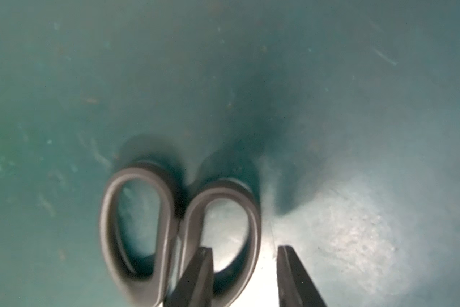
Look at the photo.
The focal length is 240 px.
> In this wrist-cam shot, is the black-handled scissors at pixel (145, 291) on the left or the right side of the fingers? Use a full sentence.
To bring the tool in line with the black-handled scissors at pixel (145, 291), nudge it left.
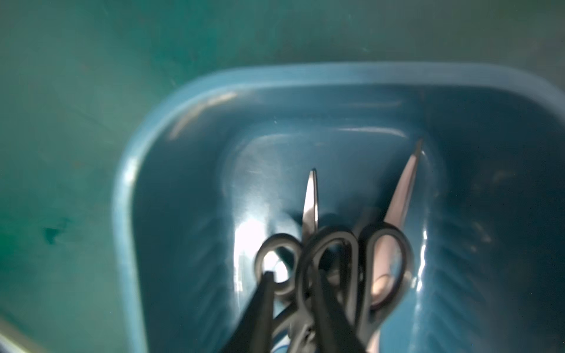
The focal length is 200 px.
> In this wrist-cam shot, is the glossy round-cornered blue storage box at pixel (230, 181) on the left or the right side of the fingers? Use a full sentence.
To bring the tool in line with the glossy round-cornered blue storage box at pixel (230, 181), nudge it left.
